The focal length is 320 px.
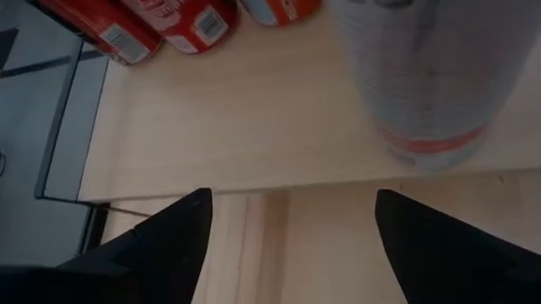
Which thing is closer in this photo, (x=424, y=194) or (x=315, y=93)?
(x=315, y=93)

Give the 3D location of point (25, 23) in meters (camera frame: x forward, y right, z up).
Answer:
(2.717, -2.111, 1.106)

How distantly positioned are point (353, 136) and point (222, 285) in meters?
0.24

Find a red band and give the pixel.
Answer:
(433, 145)

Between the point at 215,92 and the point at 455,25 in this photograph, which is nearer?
the point at 455,25

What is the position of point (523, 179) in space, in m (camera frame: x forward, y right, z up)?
(0.268, 0.210, -0.023)

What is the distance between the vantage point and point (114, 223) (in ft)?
1.46

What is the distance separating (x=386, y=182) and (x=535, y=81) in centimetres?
8.8

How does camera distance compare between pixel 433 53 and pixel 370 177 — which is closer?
pixel 433 53

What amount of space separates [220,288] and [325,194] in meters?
0.15

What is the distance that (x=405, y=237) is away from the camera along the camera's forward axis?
0.290ft

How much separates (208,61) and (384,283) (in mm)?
244

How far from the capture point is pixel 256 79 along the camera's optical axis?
9.23 inches

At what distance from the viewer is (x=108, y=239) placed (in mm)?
439

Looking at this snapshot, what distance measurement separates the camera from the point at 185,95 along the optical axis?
0.850ft

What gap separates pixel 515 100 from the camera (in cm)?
16.2

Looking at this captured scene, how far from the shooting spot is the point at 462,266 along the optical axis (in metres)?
0.07

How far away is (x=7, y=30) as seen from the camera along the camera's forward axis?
2824mm
